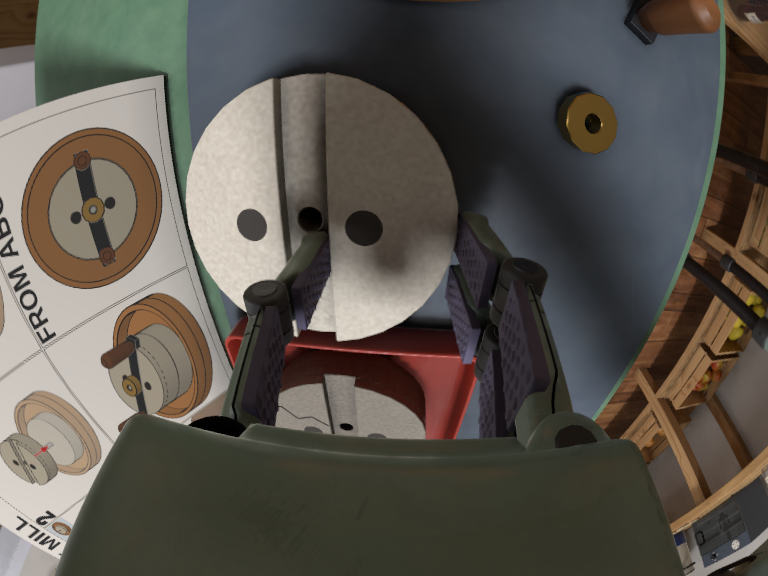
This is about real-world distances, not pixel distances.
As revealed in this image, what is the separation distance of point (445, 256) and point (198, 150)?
12.1 cm

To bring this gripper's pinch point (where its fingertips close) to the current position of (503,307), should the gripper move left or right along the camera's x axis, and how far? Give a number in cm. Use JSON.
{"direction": "right", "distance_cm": 3.3}

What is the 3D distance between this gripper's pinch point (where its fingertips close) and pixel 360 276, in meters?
0.02

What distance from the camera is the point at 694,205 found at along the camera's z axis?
0.15 metres

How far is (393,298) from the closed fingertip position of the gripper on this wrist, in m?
0.02

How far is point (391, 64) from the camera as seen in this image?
134mm

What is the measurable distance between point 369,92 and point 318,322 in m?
0.12

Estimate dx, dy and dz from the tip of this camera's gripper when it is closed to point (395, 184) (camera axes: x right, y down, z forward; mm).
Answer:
(1, -33, -12)

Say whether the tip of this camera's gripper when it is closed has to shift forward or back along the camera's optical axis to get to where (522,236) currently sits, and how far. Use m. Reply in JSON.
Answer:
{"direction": "forward", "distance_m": 0.049}

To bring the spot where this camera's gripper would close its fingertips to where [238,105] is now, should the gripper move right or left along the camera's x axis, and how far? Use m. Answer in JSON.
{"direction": "left", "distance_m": 0.063}

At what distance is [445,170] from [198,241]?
12.3cm

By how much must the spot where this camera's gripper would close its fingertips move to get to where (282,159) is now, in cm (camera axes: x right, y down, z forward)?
(-4.6, -4.8, -0.7)

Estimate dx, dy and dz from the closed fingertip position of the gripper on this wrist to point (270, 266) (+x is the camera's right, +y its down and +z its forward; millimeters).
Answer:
(-57, -3, 14)

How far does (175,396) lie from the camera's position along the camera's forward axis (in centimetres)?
22.4

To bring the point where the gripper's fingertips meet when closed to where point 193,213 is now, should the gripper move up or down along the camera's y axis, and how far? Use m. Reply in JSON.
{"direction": "up", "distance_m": 0.029}

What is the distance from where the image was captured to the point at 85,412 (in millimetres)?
149

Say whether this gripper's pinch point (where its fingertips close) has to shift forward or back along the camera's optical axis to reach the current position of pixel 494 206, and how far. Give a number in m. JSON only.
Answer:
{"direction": "forward", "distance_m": 0.041}

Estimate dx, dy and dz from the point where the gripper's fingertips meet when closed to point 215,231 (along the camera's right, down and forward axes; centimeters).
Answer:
(-8.5, -2.0, 0.6)

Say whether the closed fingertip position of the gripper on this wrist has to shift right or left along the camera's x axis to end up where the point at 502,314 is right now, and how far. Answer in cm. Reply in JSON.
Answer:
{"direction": "right", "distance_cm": 3.2}

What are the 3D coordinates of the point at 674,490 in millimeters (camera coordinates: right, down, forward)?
(1846, 1287, 1091)
